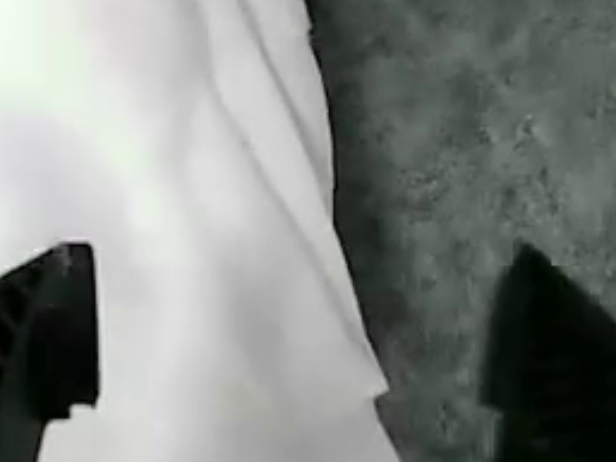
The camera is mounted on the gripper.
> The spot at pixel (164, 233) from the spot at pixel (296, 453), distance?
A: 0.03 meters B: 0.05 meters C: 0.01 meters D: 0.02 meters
B
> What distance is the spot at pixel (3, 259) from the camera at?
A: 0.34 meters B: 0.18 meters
B
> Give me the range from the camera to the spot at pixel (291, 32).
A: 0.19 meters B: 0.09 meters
A
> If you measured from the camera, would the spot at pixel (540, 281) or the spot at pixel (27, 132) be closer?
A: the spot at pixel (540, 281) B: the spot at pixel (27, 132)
A
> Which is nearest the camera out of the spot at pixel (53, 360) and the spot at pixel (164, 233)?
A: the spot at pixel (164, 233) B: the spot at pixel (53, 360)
B
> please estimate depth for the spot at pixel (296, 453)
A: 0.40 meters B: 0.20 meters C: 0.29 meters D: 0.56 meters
B
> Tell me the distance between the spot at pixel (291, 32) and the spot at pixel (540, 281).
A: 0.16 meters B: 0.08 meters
B
